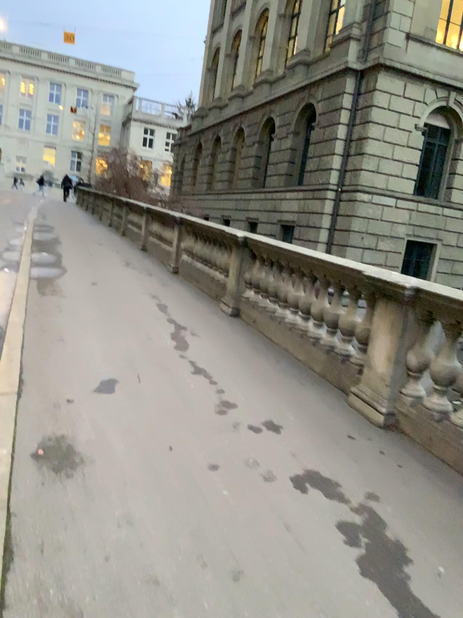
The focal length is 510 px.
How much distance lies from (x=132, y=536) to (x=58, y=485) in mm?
523

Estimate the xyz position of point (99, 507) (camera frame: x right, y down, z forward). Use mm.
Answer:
(-613, 951, 2393)

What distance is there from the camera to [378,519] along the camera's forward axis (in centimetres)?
260

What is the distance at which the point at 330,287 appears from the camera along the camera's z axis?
15.7ft

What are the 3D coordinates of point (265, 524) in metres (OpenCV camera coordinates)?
(0.16, 1.05, 2.44)

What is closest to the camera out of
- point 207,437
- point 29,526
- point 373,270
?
point 29,526

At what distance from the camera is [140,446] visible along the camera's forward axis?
3.01 metres

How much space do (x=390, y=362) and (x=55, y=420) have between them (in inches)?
91.3

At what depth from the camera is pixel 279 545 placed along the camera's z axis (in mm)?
2295

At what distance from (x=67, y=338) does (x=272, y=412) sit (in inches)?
82.8

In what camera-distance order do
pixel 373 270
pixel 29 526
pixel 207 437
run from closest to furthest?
pixel 29 526
pixel 207 437
pixel 373 270

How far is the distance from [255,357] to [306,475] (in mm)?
2109

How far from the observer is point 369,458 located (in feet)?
10.5

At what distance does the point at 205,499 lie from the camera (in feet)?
8.44

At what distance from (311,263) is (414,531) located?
9.28ft

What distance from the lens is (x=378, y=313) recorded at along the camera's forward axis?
12.5 ft

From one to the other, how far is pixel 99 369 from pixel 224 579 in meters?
2.36

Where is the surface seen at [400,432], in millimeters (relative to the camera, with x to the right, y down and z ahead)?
(1188, 909, 3605)

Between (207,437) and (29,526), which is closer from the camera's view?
(29,526)

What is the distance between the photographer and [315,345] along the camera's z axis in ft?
15.8

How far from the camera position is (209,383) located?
4.14m

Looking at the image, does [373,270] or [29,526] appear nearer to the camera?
[29,526]
